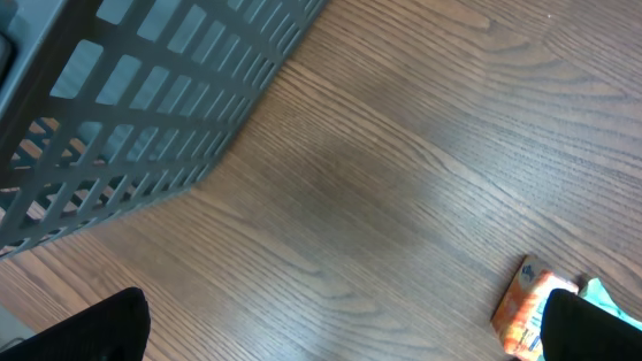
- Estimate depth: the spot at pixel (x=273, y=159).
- Around 38.1cm.
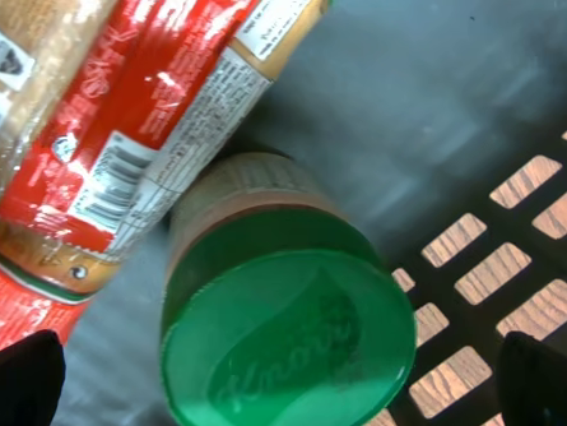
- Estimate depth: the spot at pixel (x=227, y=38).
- Around 11.7cm.
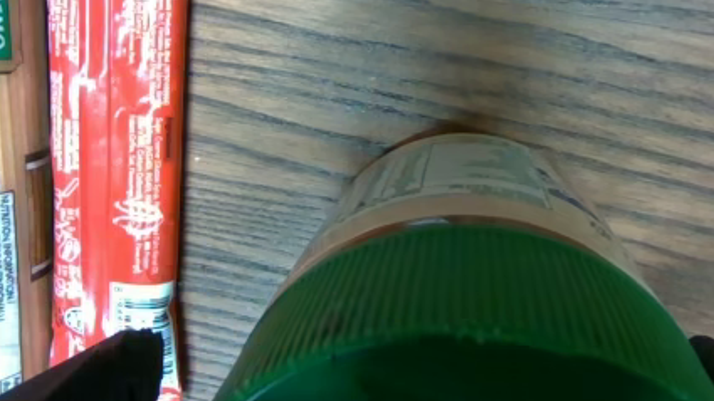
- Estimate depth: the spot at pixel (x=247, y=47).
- Around 12.9cm.
